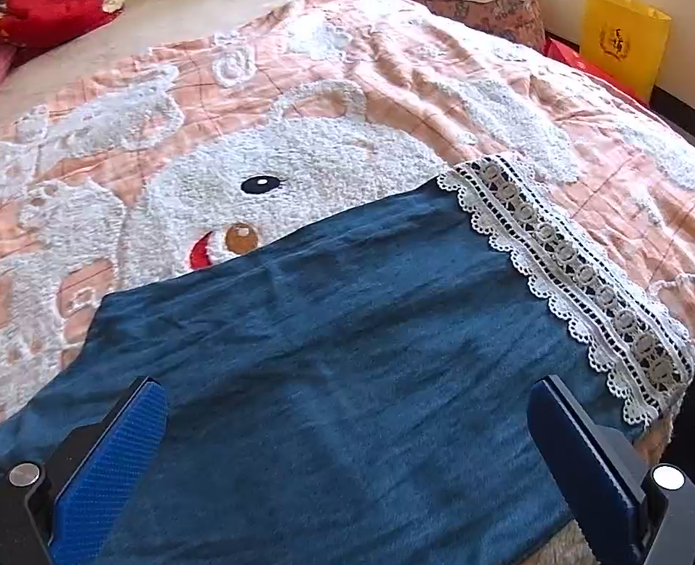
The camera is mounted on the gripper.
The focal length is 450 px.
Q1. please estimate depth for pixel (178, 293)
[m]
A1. 0.253 m

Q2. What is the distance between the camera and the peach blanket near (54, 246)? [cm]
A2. 30.6 cm

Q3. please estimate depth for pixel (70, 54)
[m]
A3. 0.708 m

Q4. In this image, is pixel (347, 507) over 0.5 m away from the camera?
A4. Nope

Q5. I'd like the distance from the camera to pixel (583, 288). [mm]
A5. 241 mm

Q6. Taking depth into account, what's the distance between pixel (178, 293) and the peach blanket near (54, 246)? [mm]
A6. 150 mm

